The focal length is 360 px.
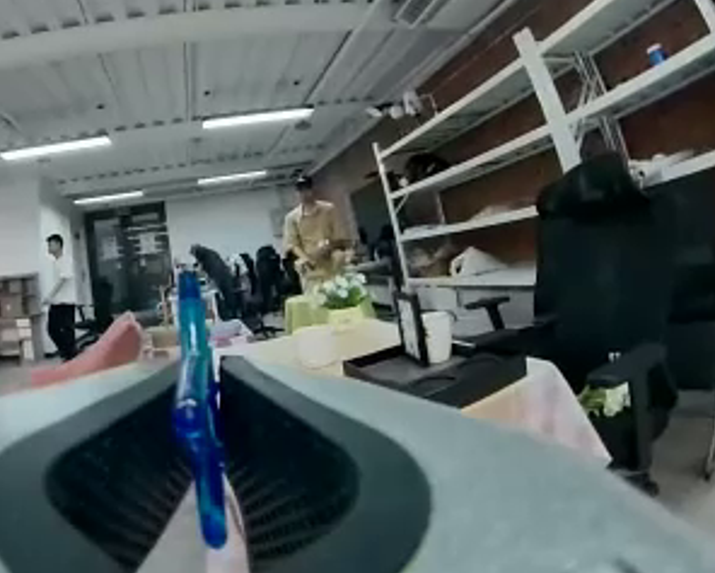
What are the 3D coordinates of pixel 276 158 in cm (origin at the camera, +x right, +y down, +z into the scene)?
(-116.6, -192.9, 524.8)

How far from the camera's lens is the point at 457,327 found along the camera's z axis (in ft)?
9.02

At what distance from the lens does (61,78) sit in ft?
6.63

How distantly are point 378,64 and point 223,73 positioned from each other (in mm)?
1745

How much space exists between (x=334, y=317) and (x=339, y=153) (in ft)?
16.00

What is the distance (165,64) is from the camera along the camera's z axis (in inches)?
94.49

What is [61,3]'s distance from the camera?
1285mm

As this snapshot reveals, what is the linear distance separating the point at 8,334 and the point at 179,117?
4022 millimetres

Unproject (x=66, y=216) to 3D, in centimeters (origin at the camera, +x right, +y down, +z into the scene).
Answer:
(-415.5, -81.7, 408.8)

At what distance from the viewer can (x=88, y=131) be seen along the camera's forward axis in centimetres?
312.6

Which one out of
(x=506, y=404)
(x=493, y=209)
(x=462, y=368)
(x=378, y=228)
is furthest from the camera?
(x=378, y=228)

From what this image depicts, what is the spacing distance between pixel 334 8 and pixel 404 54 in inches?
55.77

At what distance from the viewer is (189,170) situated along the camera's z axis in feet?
15.17

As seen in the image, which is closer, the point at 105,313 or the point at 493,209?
the point at 493,209

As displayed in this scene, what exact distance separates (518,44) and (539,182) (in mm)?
1208

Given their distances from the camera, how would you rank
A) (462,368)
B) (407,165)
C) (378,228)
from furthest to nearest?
(378,228)
(407,165)
(462,368)

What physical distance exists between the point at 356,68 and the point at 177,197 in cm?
313.3

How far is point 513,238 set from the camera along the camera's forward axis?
3237 mm

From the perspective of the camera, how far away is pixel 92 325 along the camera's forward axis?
4.39 meters

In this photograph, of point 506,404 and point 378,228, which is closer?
point 506,404

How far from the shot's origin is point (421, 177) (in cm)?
345.2

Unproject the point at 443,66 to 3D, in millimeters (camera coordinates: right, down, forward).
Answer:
(978, -2064, 3307)
